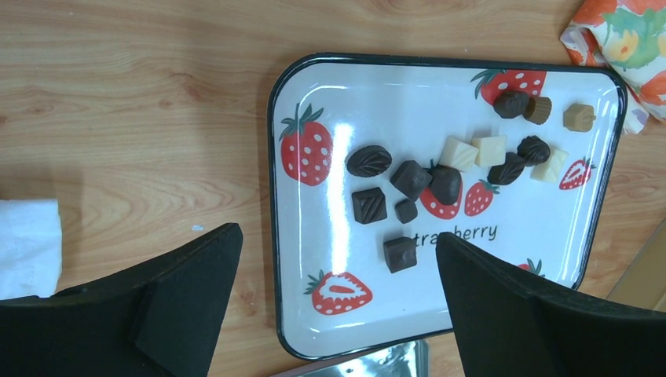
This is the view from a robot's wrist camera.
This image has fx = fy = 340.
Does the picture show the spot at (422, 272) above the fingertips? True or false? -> false
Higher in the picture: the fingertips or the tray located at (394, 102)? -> the tray located at (394, 102)
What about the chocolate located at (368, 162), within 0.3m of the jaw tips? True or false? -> true
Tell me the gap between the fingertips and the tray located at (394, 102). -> ~162mm
